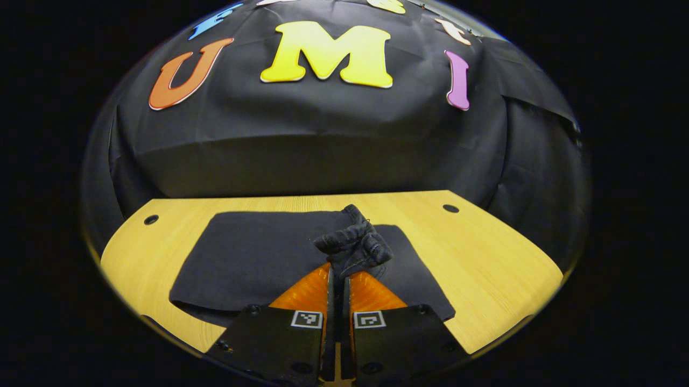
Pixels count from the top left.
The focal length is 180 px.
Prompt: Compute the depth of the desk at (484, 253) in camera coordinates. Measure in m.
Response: 0.25 meters.

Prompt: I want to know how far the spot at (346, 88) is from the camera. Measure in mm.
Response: 363 millimeters.

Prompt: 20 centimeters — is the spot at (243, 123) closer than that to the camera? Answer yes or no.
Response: No.

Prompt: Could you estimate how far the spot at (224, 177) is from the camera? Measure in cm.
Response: 39 centimeters.

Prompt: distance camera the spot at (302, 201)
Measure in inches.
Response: 17 inches.

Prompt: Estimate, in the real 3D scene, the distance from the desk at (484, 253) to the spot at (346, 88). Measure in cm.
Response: 54 centimeters.

